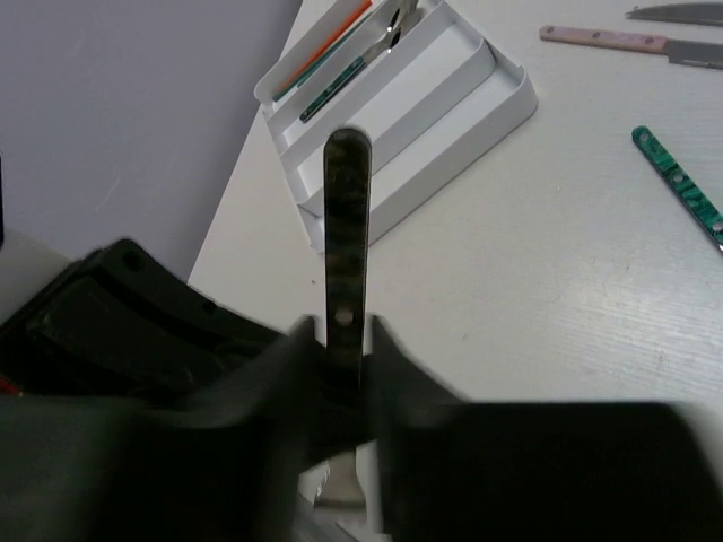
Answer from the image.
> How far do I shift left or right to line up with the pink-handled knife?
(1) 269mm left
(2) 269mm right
(2)
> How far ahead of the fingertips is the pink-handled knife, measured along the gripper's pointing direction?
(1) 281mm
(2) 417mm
(1)
